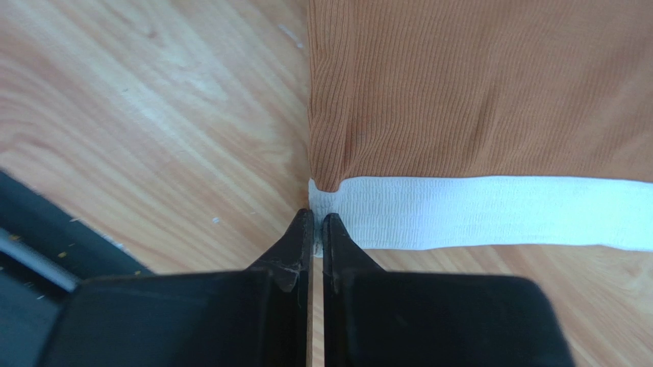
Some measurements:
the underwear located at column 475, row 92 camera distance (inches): 5.7
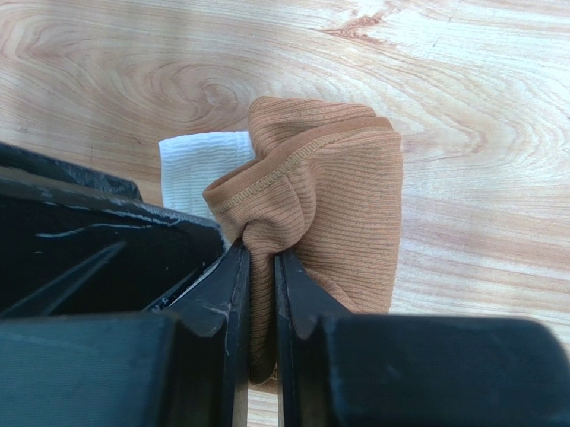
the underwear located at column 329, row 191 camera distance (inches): 4.9
